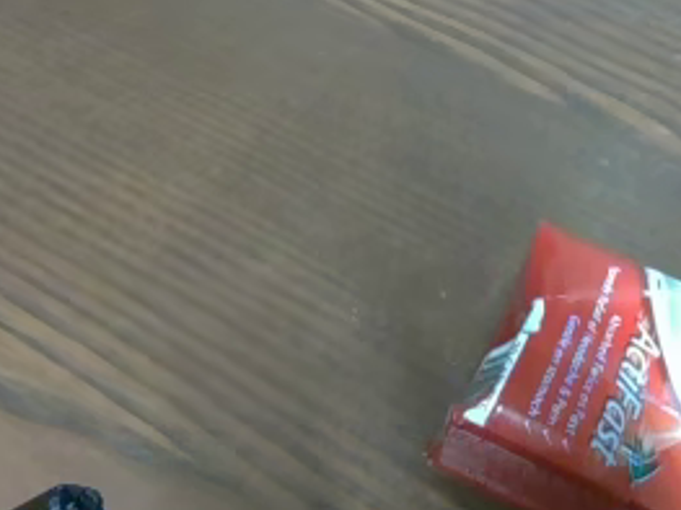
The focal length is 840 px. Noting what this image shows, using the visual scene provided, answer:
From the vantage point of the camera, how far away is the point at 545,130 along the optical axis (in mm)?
301

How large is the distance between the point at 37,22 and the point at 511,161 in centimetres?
18.1

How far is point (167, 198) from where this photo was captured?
279 millimetres

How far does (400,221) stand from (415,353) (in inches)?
1.94

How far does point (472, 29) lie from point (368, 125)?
0.071 meters

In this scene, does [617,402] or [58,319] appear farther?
[58,319]

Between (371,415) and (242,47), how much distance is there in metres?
0.158

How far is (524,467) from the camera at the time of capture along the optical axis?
0.199 m

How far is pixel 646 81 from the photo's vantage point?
320 mm

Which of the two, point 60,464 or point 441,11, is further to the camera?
point 441,11

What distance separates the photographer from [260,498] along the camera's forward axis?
0.220 meters

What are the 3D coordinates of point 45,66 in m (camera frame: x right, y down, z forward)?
(-0.101, -0.066, 0.314)

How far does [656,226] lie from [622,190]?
0.060ft

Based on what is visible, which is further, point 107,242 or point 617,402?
point 107,242

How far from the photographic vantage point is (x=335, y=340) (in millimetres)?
248

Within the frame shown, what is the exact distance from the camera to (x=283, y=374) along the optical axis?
9.51 inches

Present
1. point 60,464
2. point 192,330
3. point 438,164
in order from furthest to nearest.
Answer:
point 438,164, point 192,330, point 60,464

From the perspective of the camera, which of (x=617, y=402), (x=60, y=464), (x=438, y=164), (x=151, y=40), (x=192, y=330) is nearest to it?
(x=617, y=402)

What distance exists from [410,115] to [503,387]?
13.2 centimetres

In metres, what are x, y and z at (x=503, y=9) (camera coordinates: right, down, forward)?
(0.069, -0.103, 0.344)

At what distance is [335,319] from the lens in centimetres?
25.2

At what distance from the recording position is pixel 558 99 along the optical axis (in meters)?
0.311

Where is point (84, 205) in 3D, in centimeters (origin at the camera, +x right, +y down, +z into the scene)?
(-7.7, -1.5, 27.6)
